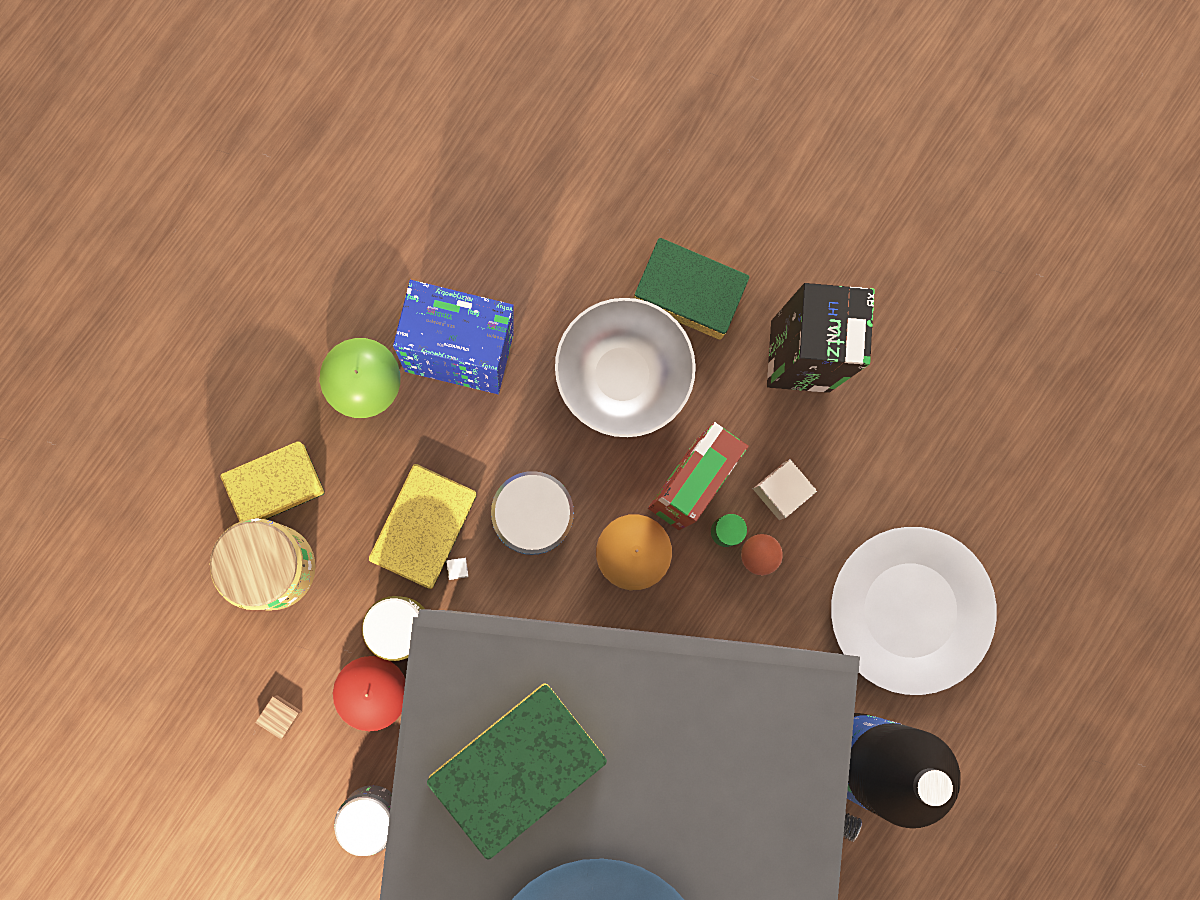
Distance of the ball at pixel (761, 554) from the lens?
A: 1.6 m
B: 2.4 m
A
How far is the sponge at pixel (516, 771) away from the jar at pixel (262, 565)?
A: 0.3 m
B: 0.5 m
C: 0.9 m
B
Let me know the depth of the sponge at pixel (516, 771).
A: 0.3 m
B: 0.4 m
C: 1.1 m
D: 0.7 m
C
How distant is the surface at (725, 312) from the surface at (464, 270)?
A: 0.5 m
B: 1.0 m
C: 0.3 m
C
